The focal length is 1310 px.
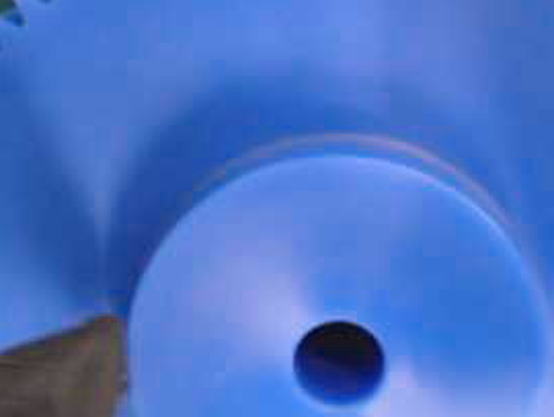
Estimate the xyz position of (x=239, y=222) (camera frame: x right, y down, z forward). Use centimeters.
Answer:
(-0.5, 0.2, 16.1)

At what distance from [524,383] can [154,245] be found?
1.98 inches

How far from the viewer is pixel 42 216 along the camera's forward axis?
0.558 feet

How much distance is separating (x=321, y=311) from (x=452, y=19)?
0.040m

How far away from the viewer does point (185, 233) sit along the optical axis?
6.35 inches

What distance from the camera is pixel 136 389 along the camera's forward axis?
16.7 cm

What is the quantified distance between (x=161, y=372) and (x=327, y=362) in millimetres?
23

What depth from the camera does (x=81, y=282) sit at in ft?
0.558

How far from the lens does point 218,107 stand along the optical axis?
0.540 feet

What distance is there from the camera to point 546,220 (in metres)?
0.167

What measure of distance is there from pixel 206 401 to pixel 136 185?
0.029 metres

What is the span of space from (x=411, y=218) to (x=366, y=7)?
0.087ft

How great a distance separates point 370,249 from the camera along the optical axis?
162 millimetres

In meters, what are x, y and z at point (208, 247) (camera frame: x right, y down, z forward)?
(-0.008, 0.005, 0.162)

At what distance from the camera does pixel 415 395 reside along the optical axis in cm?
16.6

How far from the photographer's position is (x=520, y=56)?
16.3 centimetres

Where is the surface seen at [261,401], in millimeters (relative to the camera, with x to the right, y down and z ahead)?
(-2, 25, 167)

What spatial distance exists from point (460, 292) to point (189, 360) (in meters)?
0.035
